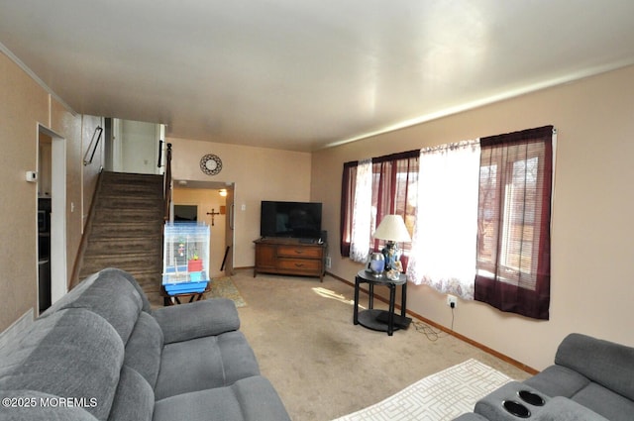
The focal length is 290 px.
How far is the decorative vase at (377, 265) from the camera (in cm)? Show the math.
Edge pixels: (377, 252), (377, 275)
Actual size ≈ 27.5 cm
Size in the image = 275 - 252 = 23 px
Distance = focal length · actual size / size in the image = 290 · 27.5 / 23 = 346.7 cm
